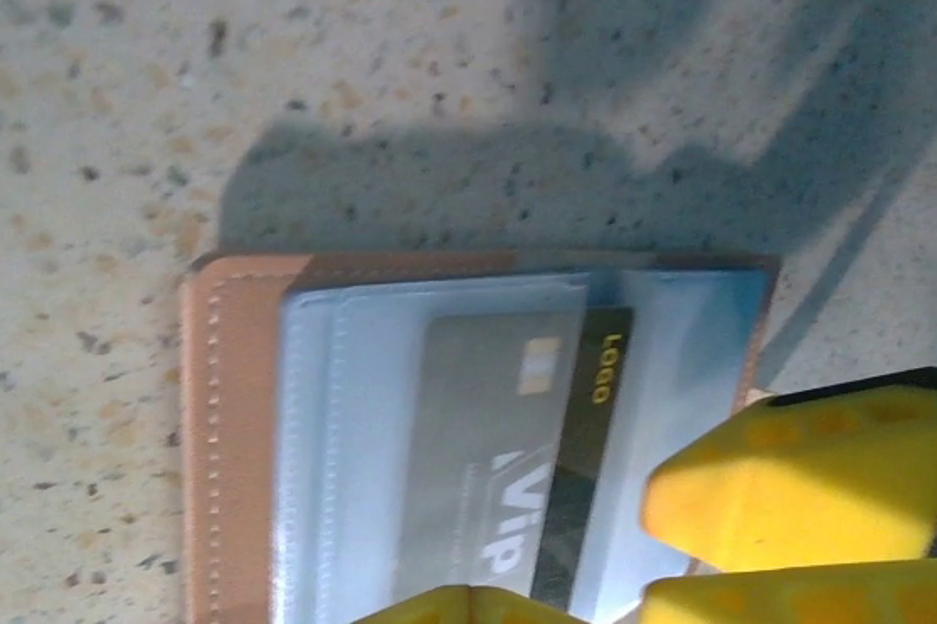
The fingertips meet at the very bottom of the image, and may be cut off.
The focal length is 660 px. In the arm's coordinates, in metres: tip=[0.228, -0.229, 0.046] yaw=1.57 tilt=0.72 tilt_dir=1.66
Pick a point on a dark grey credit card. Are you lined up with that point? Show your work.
Dark grey credit card: at (497, 372)
Spot straight below the gripper: (366, 532)
Error right in the picture ≈ 0.029 m
Error up in the picture ≈ 0.022 m
Picture right, in the arm's axes = (cos(yaw), sin(yaw)) = (cos(1.57), sin(1.57)) = (0.001, 1.000)
Picture up, in the arm's axes = (-sin(yaw), cos(yaw)) = (-1.000, 0.001)
Move = error right * picture right + error up * picture up = 0.029 * (0.001, 1.000) + 0.022 * (-1.000, 0.001) = (-0.022, 0.029) m
Goal = tip + move = (0.228, -0.229) + (-0.022, 0.029) = (0.206, -0.200) m
Distance to move = sqrt((-0.022)^2 + 0.029^2) = 0.036 m
Lined up (within 0.02 m)? 0.036 >= 0.02, so no
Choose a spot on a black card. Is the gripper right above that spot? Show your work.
Black card: at (608, 327)
Spot straight below the gripper: (366, 532)
Error right in the picture ≈ 0.057 m
Error up in the picture ≈ 0.025 m
Picture right, in the arm's axes = (cos(yaw), sin(yaw)) = (cos(1.57), sin(1.57)) = (0.001, 1.000)
Picture up, in the arm's axes = (-sin(yaw), cos(yaw)) = (-1.000, 0.001)
Move = error right * picture right + error up * picture up = 0.057 * (0.001, 1.000) + 0.025 * (-1.000, 0.001) = (-0.025, 0.057) m
Goal = tip + move = (0.228, -0.229) + (-0.025, 0.057) = (0.203, -0.172) m
Distance to move = sqrt((-0.025)^2 + 0.057^2) = 0.062 m
Lined up (within 0.02 m)? 0.062 >= 0.02, so no
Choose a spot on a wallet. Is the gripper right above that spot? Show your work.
Wallet: at (414, 423)
Spot straight below the gripper: (366, 532)
Error right in the picture ≈ 0.011 m
Error up in the picture ≈ 0.017 m
Picture right, in the arm's axes = (cos(yaw), sin(yaw)) = (cos(1.57), sin(1.57)) = (0.001, 1.000)
Picture up, in the arm's axes = (-sin(yaw), cos(yaw)) = (-1.000, 0.001)
Move = error right * picture right + error up * picture up = 0.011 * (0.001, 1.000) + 0.017 * (-1.000, 0.001) = (-0.017, 0.011) m
Goal = tip + move = (0.228, -0.229) + (-0.017, 0.011) = (0.211, -0.218) m
Distance to move = sqrt((-0.017)^2 + 0.011^2) = 0.02025 m
Lined up (within 0.02 m)? 0.02025 >= 0.02, so no
